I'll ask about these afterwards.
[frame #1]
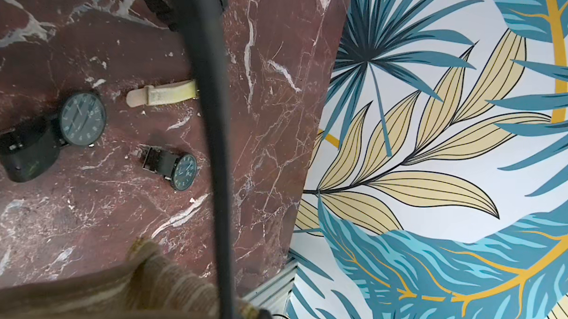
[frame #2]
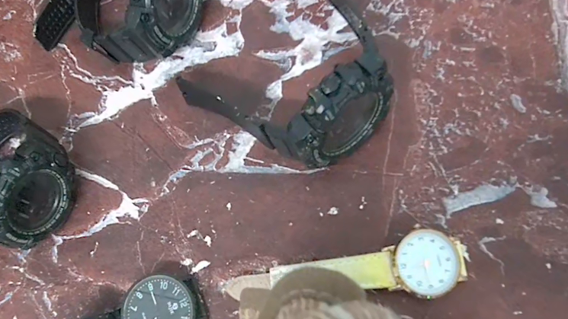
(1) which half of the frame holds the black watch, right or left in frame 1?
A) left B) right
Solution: A) left
